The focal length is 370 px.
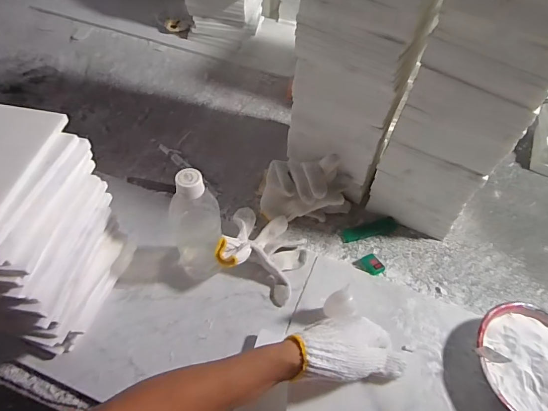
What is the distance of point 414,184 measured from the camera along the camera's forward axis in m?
0.591

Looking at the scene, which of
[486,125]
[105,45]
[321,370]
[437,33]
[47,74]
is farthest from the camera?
[105,45]

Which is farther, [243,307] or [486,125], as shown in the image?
[243,307]

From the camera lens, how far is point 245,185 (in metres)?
0.733

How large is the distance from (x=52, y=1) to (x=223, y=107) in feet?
2.292

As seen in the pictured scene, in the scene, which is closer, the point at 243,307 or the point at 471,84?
the point at 471,84

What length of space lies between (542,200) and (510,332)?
0.339 meters

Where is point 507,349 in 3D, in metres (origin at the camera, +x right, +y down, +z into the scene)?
(0.320, 0.197, 0.494)

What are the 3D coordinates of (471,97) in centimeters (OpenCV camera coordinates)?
(25.3, -13.8, 45.2)

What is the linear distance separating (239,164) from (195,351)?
37.3 centimetres

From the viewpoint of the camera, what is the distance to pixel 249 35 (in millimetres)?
975

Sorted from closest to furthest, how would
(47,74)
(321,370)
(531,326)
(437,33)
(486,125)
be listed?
(321,370), (437,33), (486,125), (531,326), (47,74)

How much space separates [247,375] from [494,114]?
0.419 meters

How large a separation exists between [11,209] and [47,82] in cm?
68.0

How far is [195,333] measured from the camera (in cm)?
54.2

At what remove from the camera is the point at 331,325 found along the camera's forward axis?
16.48 inches

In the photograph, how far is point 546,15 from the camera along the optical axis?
351mm

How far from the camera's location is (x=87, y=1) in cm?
115.3

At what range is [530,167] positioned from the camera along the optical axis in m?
0.769

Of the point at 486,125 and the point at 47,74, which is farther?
the point at 47,74

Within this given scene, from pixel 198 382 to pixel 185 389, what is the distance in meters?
0.012

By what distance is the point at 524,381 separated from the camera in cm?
47.4

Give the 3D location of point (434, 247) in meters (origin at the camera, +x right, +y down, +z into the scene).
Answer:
(0.285, 0.074, 0.641)
